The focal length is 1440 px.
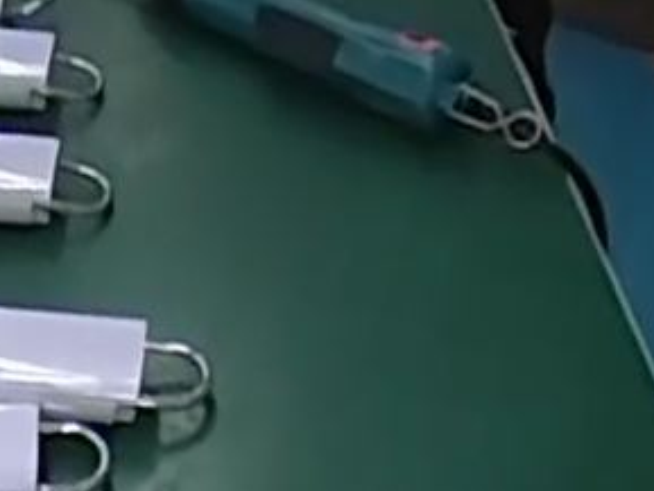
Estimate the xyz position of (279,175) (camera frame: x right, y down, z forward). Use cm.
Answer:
(-2.0, -3.0, 62.1)

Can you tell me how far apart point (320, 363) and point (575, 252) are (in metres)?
0.11

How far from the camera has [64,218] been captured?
595 millimetres

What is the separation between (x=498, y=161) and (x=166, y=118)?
152 mm

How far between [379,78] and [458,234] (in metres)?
0.09

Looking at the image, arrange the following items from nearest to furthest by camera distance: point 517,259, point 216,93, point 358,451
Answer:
point 358,451, point 517,259, point 216,93

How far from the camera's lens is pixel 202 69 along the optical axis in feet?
2.24

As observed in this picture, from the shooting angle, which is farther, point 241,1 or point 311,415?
point 241,1

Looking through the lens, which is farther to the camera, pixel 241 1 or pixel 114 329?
pixel 241 1

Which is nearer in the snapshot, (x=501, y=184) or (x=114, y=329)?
(x=114, y=329)

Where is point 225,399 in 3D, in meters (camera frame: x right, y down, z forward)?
(-0.036, 0.055, 0.509)

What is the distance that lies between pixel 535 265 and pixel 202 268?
135 mm

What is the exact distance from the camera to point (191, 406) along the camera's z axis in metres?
0.50

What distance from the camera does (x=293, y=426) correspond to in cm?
50.4

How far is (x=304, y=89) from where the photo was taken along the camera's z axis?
651 millimetres

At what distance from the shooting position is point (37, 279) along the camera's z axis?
24.12 inches

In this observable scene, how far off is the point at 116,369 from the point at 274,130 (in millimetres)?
178

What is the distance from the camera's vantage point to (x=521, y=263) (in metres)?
0.56

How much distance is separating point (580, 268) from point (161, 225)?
0.562ft

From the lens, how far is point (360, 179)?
62.1 cm

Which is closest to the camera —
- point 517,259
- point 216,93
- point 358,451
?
point 358,451

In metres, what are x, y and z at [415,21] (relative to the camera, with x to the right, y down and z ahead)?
(0.068, -0.177, 1.173)

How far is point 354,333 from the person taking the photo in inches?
21.42
